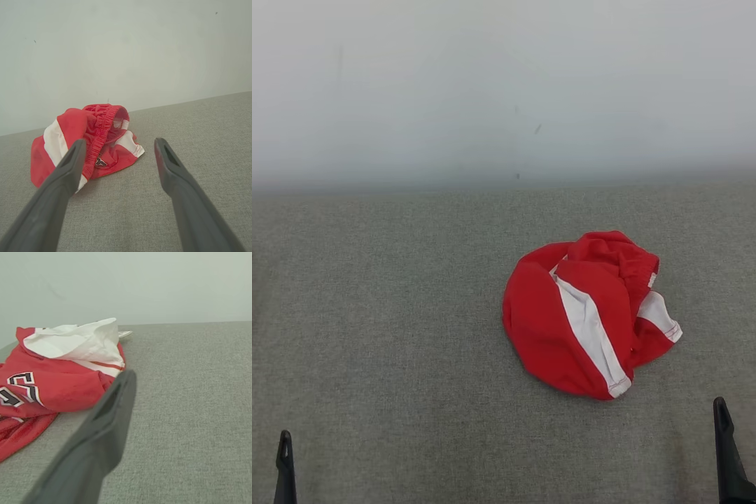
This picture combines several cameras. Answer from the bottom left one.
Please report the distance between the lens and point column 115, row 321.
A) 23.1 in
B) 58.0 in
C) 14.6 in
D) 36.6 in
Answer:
C
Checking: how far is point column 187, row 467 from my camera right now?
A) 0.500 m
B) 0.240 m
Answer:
B
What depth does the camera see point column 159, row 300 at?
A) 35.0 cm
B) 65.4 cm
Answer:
B
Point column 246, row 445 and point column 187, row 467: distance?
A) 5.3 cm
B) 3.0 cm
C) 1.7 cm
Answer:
A
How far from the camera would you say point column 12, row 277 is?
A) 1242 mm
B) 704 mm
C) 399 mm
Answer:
B
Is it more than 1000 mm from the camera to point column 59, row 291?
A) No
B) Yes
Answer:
A
